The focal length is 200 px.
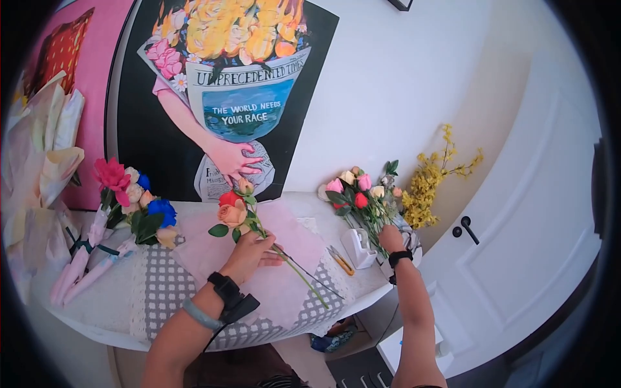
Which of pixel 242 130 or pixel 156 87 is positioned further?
pixel 242 130

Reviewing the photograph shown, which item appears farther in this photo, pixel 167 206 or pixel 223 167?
pixel 223 167

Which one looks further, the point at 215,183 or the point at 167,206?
the point at 215,183

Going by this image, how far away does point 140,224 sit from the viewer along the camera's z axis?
27.0 centimetres

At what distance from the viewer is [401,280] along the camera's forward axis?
0.371 m

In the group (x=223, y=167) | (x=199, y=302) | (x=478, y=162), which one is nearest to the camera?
(x=199, y=302)

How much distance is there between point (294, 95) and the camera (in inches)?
16.80

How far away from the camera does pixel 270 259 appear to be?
370mm

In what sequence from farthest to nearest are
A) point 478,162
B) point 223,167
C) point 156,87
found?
point 478,162, point 223,167, point 156,87

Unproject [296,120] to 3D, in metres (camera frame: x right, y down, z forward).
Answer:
(-0.016, -0.166, 0.465)

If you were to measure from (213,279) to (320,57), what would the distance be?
50.5 centimetres

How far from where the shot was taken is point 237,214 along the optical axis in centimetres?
31.2

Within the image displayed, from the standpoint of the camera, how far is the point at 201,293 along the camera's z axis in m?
0.244

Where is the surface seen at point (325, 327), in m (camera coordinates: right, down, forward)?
(0.061, 0.386, 0.454)

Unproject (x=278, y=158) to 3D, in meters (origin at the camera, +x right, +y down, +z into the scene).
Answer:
(-0.064, -0.079, 0.506)

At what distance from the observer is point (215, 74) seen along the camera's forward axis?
329 millimetres

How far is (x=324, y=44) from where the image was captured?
1.238 ft

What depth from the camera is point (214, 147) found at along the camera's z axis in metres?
0.421

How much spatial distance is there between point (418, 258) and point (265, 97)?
69.2 cm

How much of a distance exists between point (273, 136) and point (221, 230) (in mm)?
256

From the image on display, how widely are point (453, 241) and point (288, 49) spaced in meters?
0.962

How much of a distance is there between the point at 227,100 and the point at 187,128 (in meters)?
0.107

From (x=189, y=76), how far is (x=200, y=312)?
42.9 centimetres
